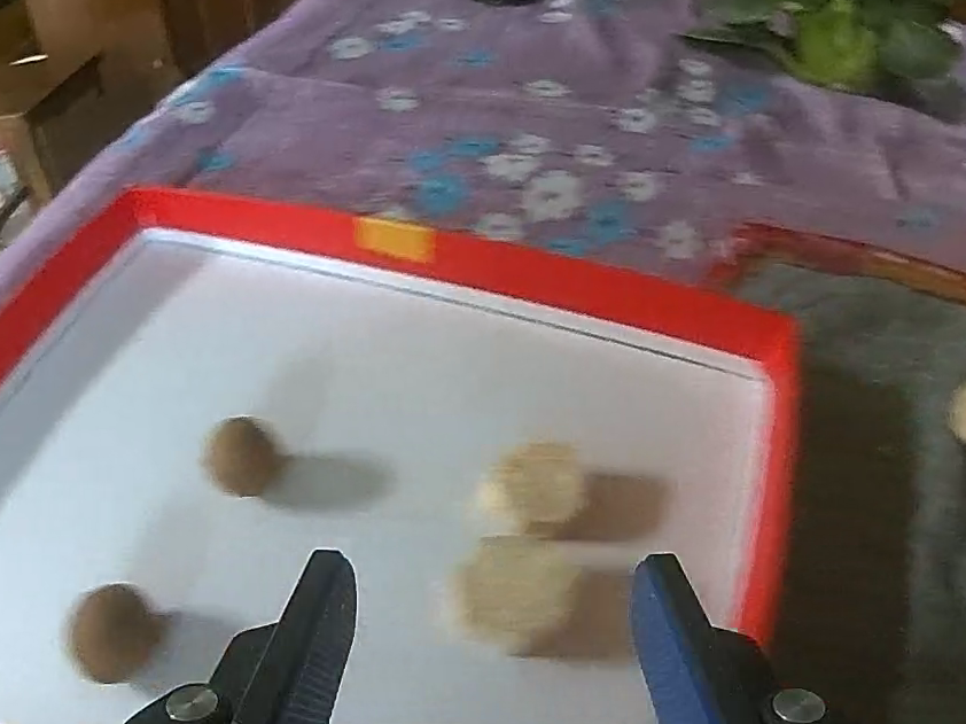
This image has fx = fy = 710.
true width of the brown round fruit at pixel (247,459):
21 mm
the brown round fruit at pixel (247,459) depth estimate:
179 mm
